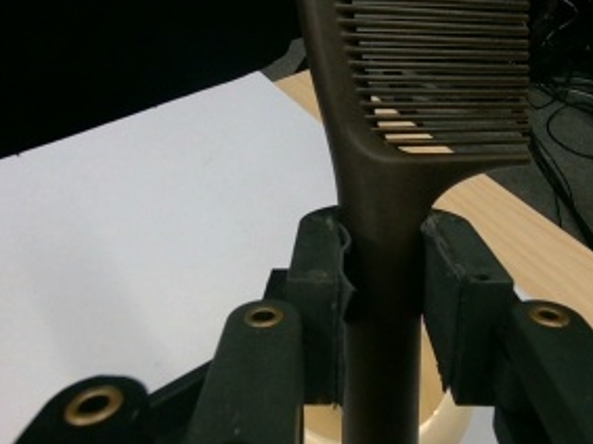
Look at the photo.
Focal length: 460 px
1. From where this photo was taken, how far away is the comb at (392, 158)? Give it in cm.
roughly 9.2 cm
2. What's the depth to the point at (407, 256)? Give it in cm.
roughly 9.7 cm
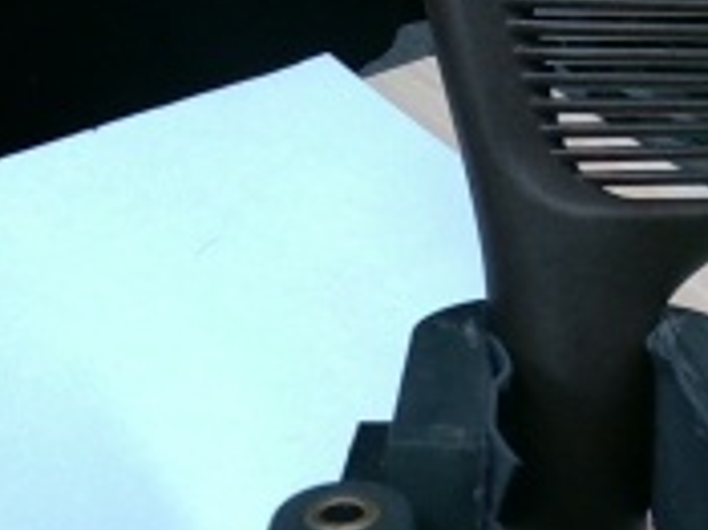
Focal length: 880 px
3. From where this photo was taken, how far away is the dark comb at (592, 248)? Give it in cm.
roughly 9.2 cm
4. What's the depth to the point at (151, 115)? Give it in cm.
roughly 41.8 cm
